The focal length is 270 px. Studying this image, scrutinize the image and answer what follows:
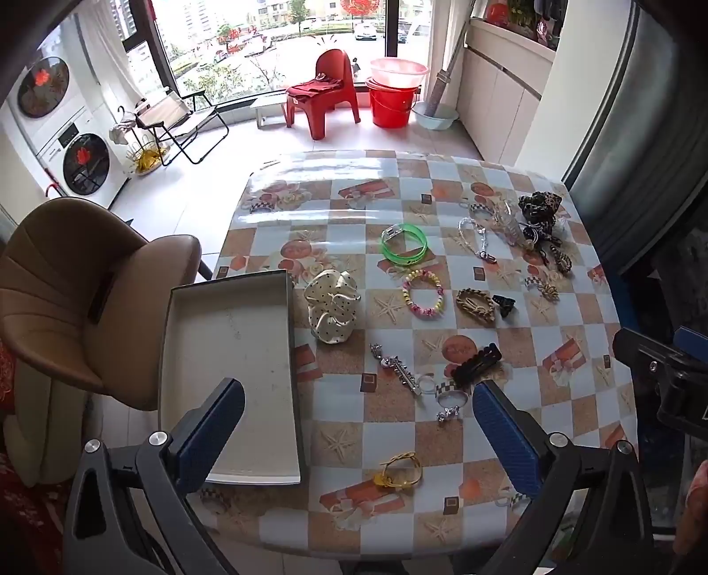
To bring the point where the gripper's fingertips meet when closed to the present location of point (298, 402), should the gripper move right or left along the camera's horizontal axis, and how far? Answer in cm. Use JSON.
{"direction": "left", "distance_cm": 7.6}

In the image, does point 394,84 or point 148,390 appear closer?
point 148,390

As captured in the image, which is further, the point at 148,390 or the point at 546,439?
the point at 148,390

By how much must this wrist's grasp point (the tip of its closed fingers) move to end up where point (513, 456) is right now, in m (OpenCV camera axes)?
(0.053, 0.017, -0.060)

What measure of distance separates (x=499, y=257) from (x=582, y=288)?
19.9 cm

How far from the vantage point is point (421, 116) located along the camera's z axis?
4.883ft

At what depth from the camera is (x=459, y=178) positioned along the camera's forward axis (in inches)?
19.79

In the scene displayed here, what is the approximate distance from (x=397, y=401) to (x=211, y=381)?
0.862ft

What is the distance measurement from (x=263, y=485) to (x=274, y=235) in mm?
393

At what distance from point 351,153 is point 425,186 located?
18.5cm

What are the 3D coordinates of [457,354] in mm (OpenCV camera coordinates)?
(139, 73, 357)

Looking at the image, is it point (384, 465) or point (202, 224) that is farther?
point (202, 224)

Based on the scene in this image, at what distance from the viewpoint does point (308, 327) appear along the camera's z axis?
1.252 ft

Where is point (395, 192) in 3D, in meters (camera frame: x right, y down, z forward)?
(0.073, -0.209, 0.488)

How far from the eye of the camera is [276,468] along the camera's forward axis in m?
0.295

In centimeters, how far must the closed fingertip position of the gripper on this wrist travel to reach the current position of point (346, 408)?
22.6

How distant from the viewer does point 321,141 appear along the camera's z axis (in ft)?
4.923

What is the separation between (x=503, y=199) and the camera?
481 millimetres

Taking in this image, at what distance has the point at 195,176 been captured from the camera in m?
1.439

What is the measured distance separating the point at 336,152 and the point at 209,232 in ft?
3.184

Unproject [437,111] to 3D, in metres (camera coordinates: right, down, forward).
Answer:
(0.553, -1.311, 1.478)

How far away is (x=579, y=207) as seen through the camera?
48.7cm

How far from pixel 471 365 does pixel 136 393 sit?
2.225 ft

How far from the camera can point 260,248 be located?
445 millimetres

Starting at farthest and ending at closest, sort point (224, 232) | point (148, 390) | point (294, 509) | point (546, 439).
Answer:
point (224, 232) → point (148, 390) → point (294, 509) → point (546, 439)

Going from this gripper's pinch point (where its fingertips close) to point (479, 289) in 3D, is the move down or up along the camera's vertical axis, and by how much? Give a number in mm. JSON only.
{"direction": "up", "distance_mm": 56}

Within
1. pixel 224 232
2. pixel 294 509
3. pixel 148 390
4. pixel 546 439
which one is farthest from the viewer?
pixel 224 232
